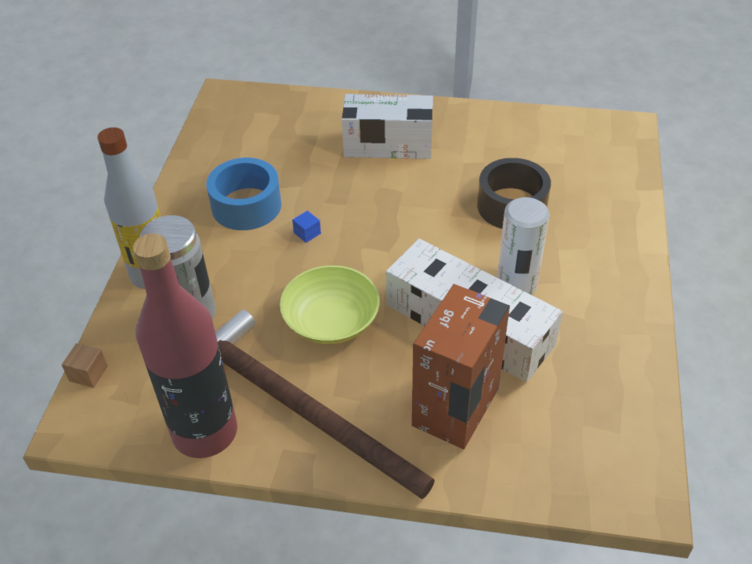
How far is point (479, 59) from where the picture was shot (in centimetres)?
311.6

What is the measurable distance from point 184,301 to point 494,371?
1.166 ft

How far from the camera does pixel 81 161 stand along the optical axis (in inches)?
109.70

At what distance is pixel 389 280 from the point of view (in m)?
1.108

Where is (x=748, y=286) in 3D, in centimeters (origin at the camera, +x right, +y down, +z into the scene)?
(99.2, 1.1, 238.5)

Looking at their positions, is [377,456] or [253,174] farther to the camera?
[253,174]

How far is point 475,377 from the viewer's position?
3.012ft

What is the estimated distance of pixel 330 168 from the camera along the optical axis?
4.373ft

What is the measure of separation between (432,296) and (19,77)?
8.254 ft

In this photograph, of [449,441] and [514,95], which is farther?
[514,95]

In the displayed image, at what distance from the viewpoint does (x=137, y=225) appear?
1093mm

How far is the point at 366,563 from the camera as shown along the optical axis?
1.885 m

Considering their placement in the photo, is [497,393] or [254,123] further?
[254,123]

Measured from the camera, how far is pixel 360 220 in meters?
1.256

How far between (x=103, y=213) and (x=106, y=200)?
162.0 centimetres

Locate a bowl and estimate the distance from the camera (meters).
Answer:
(330,304), 1.147 meters

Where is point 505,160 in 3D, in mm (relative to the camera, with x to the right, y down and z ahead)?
(183, -170, 1262)

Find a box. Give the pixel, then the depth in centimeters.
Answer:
[387, 126], 130.1 centimeters

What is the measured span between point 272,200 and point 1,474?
121.0 centimetres
